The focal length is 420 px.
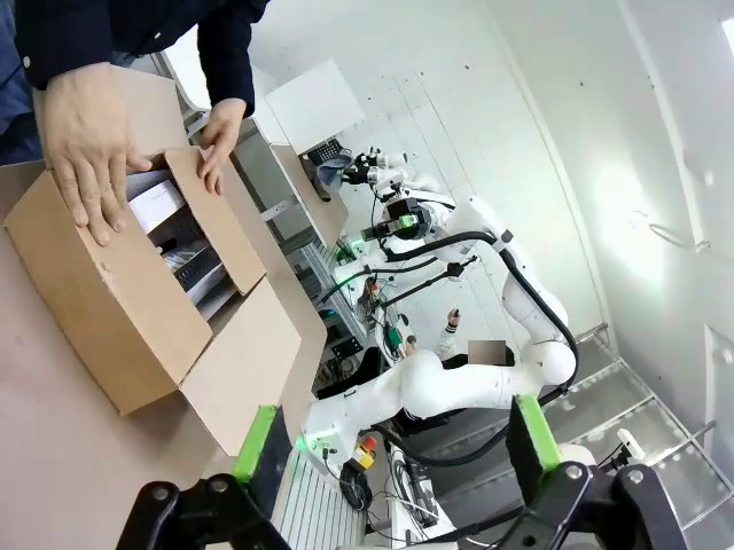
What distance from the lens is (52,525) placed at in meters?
0.23

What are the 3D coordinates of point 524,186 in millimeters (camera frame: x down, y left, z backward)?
(-783, -1296, -3216)

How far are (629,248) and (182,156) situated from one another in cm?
327.3

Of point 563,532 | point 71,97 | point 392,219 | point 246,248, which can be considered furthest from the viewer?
point 392,219

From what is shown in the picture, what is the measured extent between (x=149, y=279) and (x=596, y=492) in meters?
0.41

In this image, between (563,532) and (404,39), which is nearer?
(563,532)

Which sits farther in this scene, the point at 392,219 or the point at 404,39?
the point at 404,39

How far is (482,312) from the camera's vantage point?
348.6 centimetres

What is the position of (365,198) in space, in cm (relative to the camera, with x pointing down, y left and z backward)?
(-62.7, 1.7, -313.5)

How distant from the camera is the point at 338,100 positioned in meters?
2.04

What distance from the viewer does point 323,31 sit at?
2739 millimetres

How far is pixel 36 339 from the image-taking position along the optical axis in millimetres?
317

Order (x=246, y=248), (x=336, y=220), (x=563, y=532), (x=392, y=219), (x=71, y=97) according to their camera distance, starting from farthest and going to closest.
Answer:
(x=336, y=220), (x=392, y=219), (x=246, y=248), (x=71, y=97), (x=563, y=532)

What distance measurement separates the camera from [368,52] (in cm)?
282.5

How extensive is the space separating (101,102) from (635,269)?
11.500 feet

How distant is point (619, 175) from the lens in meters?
2.55

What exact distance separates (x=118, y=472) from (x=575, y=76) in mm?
3144

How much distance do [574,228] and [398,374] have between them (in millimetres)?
3015

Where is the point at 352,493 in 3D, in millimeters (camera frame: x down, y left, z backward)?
(589, 41, -1056)

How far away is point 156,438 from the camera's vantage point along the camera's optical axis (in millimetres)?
417

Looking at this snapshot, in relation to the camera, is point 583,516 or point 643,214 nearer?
point 583,516

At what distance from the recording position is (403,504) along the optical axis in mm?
1121

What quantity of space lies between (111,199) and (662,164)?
277.4cm
